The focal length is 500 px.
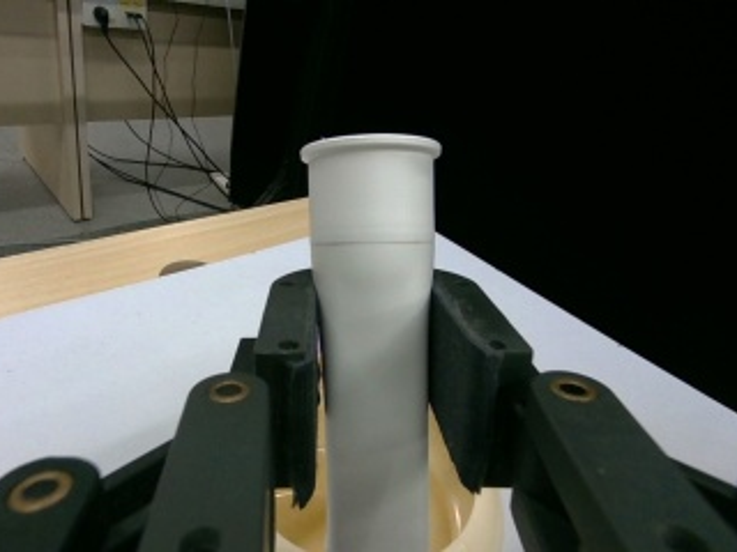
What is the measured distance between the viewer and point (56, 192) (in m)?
1.669

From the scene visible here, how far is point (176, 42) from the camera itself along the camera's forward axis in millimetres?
1457

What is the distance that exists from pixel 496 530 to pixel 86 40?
1.619 m

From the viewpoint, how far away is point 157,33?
141.8 centimetres

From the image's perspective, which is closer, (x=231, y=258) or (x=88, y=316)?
(x=88, y=316)

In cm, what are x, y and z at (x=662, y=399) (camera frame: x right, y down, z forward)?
(21.6, 9.1, 38.5)

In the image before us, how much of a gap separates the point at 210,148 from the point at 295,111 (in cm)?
51.9

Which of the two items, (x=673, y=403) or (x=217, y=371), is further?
(x=673, y=403)

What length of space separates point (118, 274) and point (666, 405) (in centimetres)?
42.6

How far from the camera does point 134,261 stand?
0.398 meters

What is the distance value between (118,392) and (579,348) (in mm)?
342

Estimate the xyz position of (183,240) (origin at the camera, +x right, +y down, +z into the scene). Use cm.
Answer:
(-16.9, -3.3, 44.2)

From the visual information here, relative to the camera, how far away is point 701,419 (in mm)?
375

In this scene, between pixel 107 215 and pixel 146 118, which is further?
pixel 107 215

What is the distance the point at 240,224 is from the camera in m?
0.489

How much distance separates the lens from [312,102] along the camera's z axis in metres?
1.286

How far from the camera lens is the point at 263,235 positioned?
482 mm
